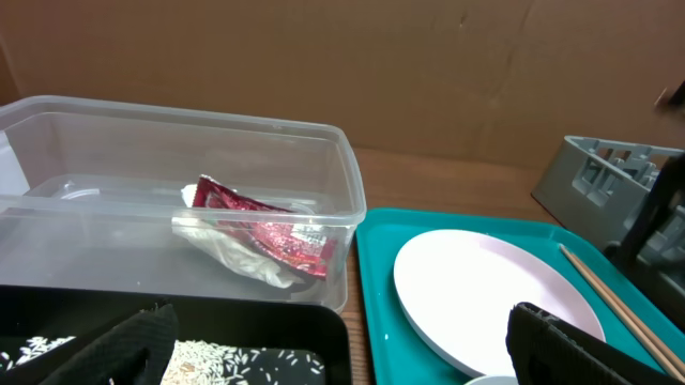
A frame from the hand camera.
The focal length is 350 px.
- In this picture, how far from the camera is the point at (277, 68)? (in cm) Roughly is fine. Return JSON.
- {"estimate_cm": 56}
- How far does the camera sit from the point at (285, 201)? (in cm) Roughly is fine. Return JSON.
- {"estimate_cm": 42}
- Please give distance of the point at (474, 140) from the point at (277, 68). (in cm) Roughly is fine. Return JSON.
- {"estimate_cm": 37}
